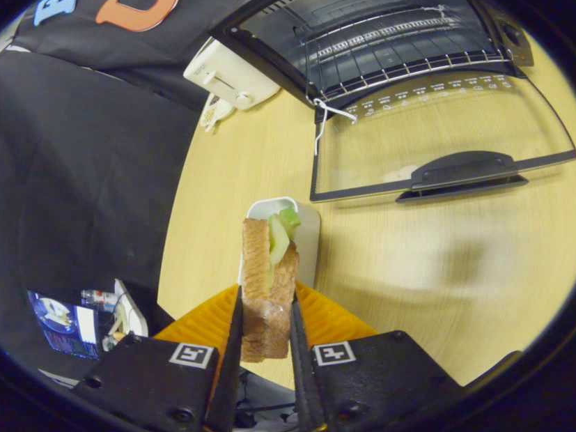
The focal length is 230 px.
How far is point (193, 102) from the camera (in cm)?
80.4
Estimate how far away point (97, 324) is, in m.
0.635
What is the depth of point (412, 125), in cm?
18.6
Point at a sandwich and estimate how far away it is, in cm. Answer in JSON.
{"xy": [262, 302], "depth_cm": 11.0}
